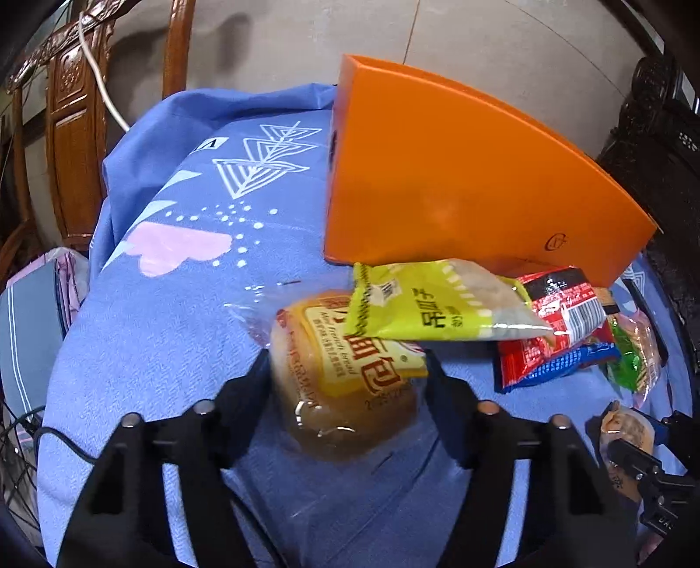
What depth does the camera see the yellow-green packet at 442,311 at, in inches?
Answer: 3.9 inches
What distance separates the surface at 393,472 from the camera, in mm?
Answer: 98 millimetres
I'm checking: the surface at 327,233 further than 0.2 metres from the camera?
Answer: no
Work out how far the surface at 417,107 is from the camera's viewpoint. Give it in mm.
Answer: 90 millimetres
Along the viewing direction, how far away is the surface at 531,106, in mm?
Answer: 340 millimetres
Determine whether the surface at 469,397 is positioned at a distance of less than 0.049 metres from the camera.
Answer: no
